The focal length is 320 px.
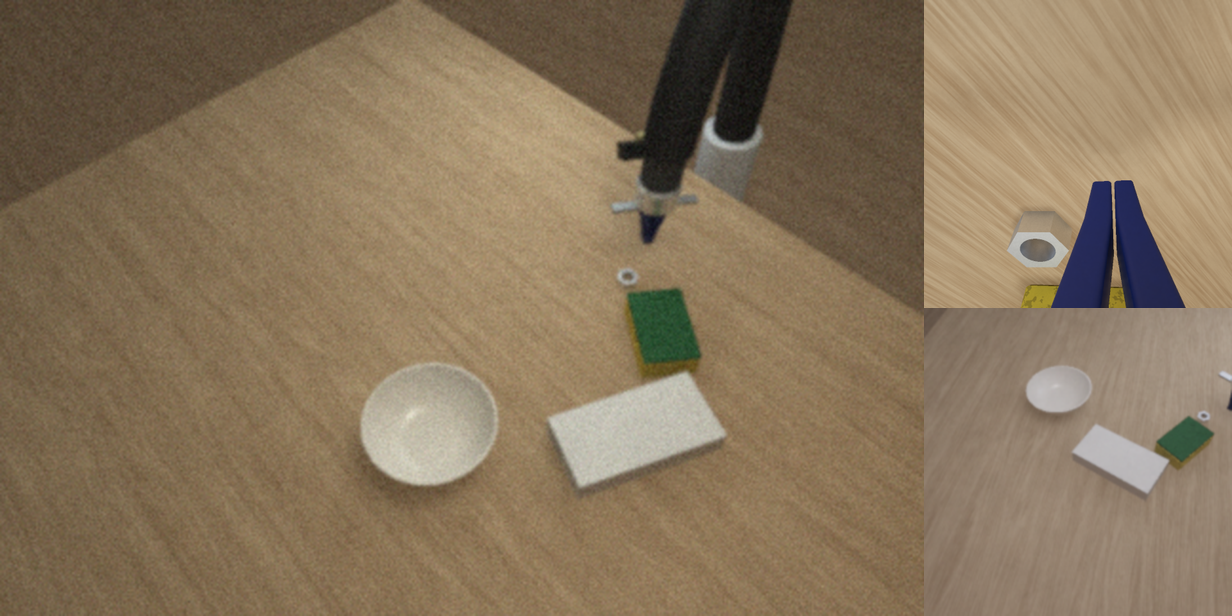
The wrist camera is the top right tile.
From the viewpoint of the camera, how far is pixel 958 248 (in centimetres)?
18.1

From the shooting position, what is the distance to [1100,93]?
0.12m

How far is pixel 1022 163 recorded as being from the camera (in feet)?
0.47

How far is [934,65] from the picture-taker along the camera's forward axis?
0.397 ft

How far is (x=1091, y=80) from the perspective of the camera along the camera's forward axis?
0.384 ft

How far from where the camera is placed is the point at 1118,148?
0.13 meters

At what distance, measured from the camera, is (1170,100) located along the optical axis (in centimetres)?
11.8

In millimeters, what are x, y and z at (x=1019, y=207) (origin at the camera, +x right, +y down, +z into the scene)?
(-28, 26, 158)

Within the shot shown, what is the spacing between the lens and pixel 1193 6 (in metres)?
0.10

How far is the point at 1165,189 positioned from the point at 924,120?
4.15 inches

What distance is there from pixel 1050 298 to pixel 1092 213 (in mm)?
115

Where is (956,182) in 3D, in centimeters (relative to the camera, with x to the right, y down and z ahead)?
(-5.5, 1.3, 15.3)

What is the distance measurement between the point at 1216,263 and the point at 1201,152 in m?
0.08

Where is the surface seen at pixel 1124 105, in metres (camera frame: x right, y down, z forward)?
(0.018, -0.019, 0.121)

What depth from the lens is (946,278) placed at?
0.648 ft
